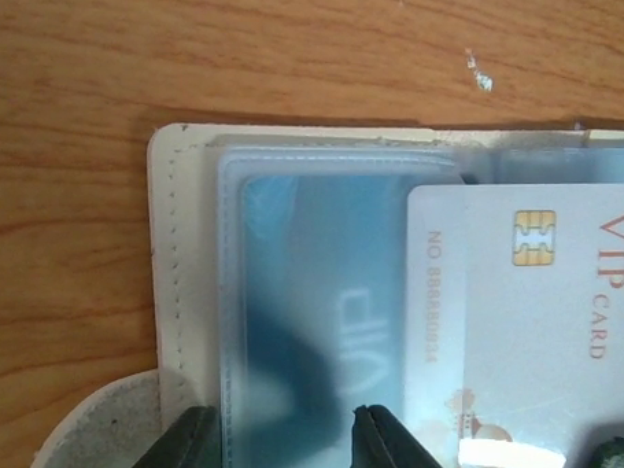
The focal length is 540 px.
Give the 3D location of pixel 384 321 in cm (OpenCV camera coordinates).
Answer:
(1.4, 1.7, 10.3)

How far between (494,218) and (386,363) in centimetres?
3.6

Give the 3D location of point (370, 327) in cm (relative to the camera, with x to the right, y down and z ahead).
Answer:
(1.1, 1.8, 10.2)

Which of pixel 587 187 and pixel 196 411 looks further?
pixel 587 187

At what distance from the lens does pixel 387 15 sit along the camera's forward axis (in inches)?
4.27

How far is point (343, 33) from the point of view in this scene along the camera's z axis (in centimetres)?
10.4

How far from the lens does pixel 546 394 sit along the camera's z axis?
115mm

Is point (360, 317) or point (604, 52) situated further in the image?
point (604, 52)

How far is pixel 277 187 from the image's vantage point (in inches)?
3.69

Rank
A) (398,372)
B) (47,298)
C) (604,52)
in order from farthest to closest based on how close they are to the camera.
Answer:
(604,52) → (398,372) → (47,298)

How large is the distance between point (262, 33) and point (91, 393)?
70 mm

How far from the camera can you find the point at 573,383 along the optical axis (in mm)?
116

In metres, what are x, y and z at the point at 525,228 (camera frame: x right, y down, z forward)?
(0.043, -0.001, 0.112)

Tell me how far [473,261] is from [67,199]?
7.7cm

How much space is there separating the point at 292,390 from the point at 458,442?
0.040m

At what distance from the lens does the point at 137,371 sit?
0.092 m

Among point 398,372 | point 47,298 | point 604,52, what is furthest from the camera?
point 604,52

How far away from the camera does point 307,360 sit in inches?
3.83

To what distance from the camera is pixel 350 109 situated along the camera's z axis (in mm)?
107

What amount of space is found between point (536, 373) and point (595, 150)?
55 mm

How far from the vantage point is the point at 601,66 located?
0.138 meters

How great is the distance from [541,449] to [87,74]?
11.6cm

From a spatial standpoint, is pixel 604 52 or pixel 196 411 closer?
pixel 196 411
